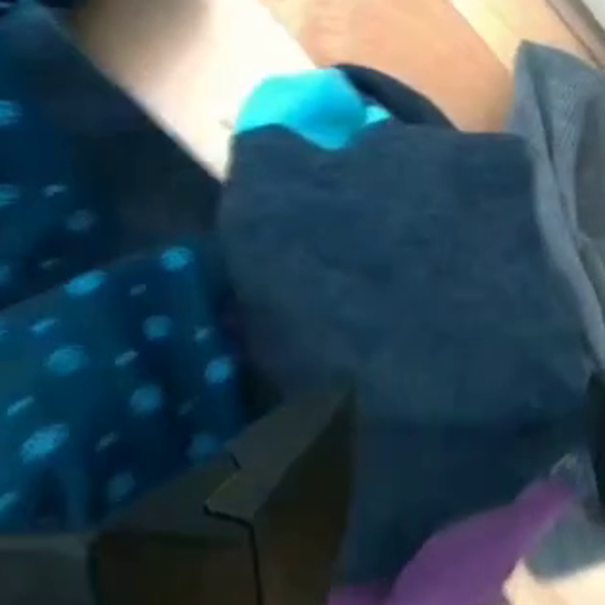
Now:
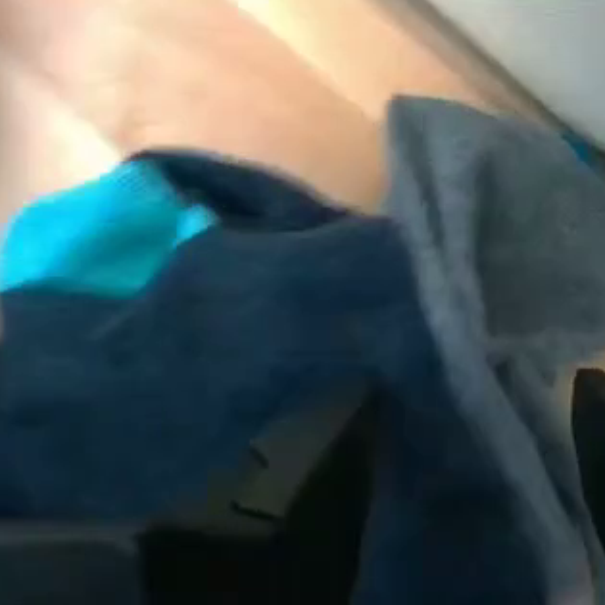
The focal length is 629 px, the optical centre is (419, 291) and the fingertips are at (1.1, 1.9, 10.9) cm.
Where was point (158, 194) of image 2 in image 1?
[351, 90]
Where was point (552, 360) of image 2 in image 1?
out of view
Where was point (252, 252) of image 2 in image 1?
[423, 136]
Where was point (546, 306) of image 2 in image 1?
out of view
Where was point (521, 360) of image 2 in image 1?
[593, 252]
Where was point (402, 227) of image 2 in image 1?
[526, 140]
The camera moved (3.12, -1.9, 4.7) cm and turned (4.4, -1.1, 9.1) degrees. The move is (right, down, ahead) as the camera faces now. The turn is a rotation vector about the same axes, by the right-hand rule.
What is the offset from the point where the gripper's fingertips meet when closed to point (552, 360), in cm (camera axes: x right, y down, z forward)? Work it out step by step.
In image 1: out of view, so can't triangulate
Estimated depth ≈ 14.3 cm
Right of the camera = (x - centre x) · depth / focal length = (552 - 419) · 14.3 / 629 = 3.0 cm
Down from the camera = (y - centre y) · depth / focal length = (360 - 291) · 14.3 / 629 = 1.6 cm
Offset = (right, down, depth) - fingertips = (3.0, 1.6, 14.3) - (1.1, 1.9, 10.9) = (1.9, -0.3, 3.4) cm
Between the fingers? no
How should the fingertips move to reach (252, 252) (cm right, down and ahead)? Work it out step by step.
In image 1: (423, 136)
Lens distortion: small
Corrected for the turn = (423, 136) rotated by (-4.4, 1.1, -9.1) degrees = (414, 187)
Disparity in x = 414 - 252 = 162 px
Pixels from centre = 414 - 419 = -5 px
Depth = (focal length · move right - pixels from centre · move ahead) / disparity = (629 · 3.12 - (-5) · 4.7) / 162 = (1962.48 - (-23.5)) / 162 = 1985.98 / 162 = 12.3 cm
Right of the camera = (x - centre x) · depth / focal length = (252 - 419) · 12.3 / 629 = -3.3 cm
Down from the camera = (y - centre y) · depth / focal length = (252 - 291) · 12.3 / 629 = -0.8 cm
Offset = (right, down, depth) - fingertips = (-3.3, -0.8, 12.3) - (1.1, 1.9, 10.9) = (-4.4, -2.7, 1.4) cm
Between the fingers? no
